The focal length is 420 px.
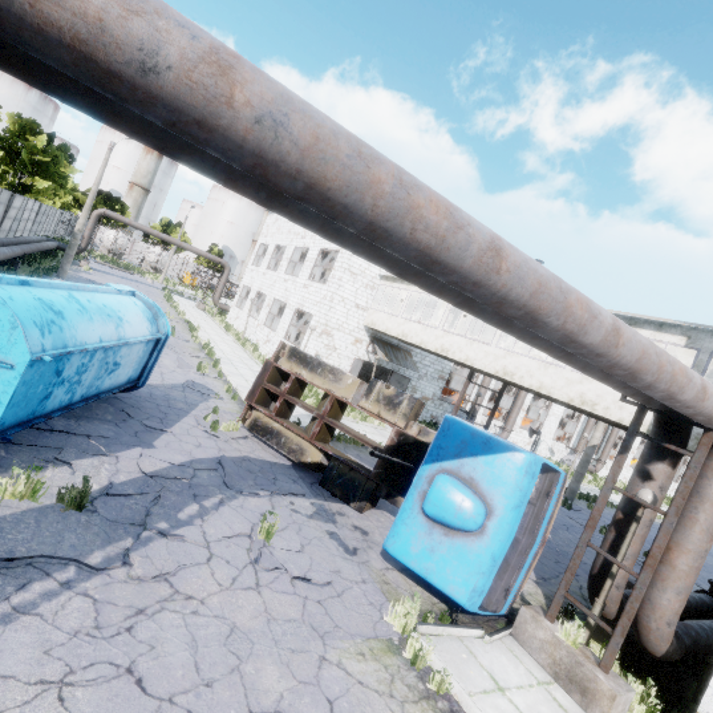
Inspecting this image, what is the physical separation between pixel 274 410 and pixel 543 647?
789 centimetres

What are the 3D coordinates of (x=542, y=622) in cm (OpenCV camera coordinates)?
(327, 466, 784)

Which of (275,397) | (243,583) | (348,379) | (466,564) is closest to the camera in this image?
(243,583)

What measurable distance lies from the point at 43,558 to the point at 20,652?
4.49 ft

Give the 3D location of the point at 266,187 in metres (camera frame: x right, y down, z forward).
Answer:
(-0.74, -1.39, 3.39)

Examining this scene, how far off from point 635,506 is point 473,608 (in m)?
3.59

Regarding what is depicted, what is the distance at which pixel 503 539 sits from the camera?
290 inches

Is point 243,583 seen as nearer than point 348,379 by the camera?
Yes

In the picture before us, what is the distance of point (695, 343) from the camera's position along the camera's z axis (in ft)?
37.2

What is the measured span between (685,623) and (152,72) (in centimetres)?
1200

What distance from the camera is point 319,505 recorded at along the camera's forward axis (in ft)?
33.0

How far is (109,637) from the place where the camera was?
467 cm

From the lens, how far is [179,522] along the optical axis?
716 centimetres

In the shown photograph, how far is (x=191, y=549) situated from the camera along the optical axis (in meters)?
6.65

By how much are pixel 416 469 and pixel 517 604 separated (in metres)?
3.40

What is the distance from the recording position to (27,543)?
17.3 ft

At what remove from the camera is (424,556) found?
7.59 metres

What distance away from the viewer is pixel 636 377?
5.22 m

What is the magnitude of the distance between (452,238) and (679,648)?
29.7ft

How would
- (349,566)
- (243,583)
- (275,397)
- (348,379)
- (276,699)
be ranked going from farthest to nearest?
(275,397), (348,379), (349,566), (243,583), (276,699)

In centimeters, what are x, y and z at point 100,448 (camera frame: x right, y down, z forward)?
(-505, 178, 828)

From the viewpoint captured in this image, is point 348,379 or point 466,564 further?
point 348,379
